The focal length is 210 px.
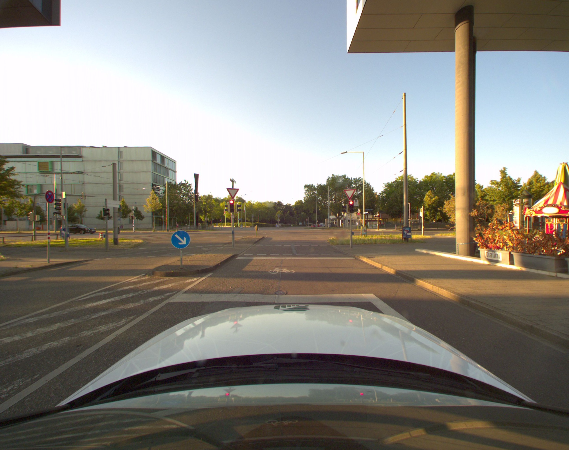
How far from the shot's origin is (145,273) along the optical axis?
23.5ft

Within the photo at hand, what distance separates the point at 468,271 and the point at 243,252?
385 inches

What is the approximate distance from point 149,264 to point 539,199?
15.2m

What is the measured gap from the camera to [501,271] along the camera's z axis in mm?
6170

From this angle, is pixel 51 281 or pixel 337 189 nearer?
pixel 51 281

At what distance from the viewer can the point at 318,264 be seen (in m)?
8.36

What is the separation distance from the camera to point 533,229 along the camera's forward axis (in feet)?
20.1

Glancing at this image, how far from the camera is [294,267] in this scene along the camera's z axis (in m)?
7.84

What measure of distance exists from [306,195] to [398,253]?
200ft

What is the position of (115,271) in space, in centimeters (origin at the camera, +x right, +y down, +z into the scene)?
(-624, 169, 769)

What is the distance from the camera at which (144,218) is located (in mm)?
68767

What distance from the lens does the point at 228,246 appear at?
583 inches

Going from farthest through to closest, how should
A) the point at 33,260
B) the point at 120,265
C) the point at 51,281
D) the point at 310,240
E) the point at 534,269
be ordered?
1. the point at 310,240
2. the point at 33,260
3. the point at 120,265
4. the point at 51,281
5. the point at 534,269

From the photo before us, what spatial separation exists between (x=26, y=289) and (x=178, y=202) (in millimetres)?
64153

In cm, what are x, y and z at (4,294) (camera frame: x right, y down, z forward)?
(-691, 171, 518)

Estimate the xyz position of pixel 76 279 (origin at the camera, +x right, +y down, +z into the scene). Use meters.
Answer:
(-6.57, 1.71, 6.59)

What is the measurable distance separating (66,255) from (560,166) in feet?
84.3

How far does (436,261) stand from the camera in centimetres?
795

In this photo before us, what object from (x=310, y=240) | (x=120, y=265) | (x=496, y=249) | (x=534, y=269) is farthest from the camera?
(x=310, y=240)

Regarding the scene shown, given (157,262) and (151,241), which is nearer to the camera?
(157,262)

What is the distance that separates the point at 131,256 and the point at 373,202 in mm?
68122

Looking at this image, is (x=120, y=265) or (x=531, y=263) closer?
(x=531, y=263)

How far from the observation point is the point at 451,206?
400 inches
